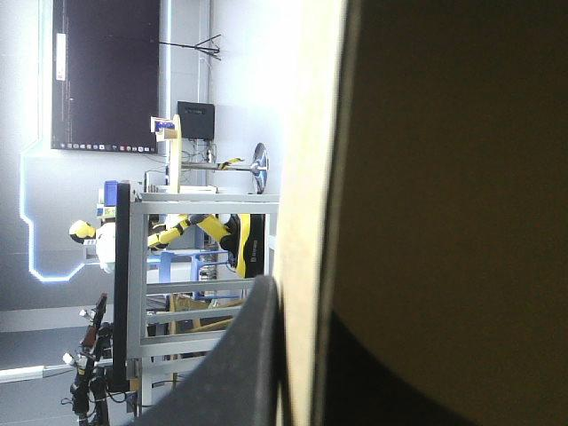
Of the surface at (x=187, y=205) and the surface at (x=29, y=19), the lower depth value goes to the surface at (x=187, y=205).
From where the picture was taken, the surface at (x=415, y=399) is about 6cm away.
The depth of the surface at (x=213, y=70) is 537cm.
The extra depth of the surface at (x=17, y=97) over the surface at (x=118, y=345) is 332cm.
